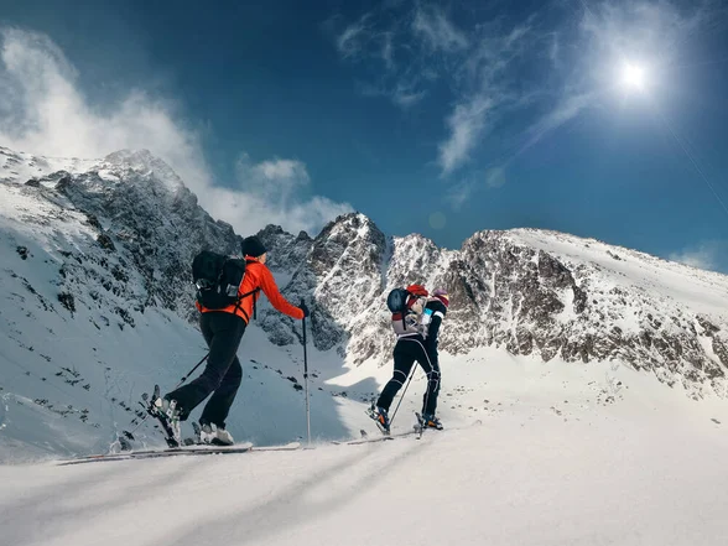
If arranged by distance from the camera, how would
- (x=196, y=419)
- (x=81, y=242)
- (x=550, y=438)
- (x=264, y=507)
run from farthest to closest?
(x=81, y=242) > (x=196, y=419) > (x=550, y=438) > (x=264, y=507)

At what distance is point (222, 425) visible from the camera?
529cm

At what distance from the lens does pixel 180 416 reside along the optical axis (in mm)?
4603

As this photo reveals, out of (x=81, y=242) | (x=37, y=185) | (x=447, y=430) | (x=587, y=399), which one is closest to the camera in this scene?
(x=447, y=430)

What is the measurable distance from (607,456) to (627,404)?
46572 mm

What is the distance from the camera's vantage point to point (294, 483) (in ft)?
9.78

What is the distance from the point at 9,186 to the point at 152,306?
54.7 ft

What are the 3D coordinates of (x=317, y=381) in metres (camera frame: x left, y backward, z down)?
(7.95, -69.17, 18.76)

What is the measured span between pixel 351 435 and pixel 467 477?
18.7 meters

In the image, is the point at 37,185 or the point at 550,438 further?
the point at 37,185

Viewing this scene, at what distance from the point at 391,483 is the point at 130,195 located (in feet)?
276

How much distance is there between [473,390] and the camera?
167ft

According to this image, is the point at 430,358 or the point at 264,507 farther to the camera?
the point at 430,358

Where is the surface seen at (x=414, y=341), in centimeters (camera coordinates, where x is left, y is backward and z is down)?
(-93, -742, 126)

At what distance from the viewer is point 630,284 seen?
174 feet

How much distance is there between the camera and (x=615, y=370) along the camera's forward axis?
149 ft

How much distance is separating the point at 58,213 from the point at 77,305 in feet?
48.7

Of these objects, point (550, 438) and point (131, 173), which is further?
point (131, 173)

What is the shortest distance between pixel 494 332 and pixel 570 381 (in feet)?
50.2

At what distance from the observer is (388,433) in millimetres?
6653

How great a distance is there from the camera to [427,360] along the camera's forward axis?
288 inches

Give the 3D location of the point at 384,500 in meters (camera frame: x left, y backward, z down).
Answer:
(-0.14, -2.75, 1.56)

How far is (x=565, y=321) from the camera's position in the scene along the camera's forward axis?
179 ft
